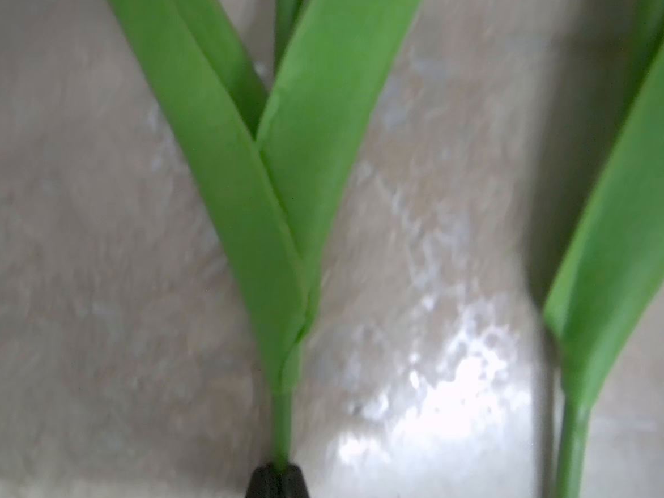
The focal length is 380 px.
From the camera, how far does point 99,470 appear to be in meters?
0.089

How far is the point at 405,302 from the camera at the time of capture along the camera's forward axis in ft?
0.293

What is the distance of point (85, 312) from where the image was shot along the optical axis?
8.2cm

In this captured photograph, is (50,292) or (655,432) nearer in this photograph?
(50,292)

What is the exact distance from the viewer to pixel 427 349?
0.301ft

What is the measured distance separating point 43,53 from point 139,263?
0.146 feet

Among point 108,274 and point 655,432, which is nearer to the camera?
point 108,274

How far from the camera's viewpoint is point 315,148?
0.076 m

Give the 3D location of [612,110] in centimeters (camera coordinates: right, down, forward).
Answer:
(5.5, -2.5, 8.7)

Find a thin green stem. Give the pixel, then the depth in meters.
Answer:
(280, 419), 0.090 meters

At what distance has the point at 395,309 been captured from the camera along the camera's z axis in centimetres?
8.9

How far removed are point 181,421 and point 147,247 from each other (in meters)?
0.041

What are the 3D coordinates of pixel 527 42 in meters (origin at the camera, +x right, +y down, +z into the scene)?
(0.037, -0.037, 0.083)

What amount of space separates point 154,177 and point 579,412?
0.109 meters

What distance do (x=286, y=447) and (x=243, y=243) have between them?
0.049m

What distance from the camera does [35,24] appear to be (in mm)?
71

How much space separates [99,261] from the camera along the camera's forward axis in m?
0.080
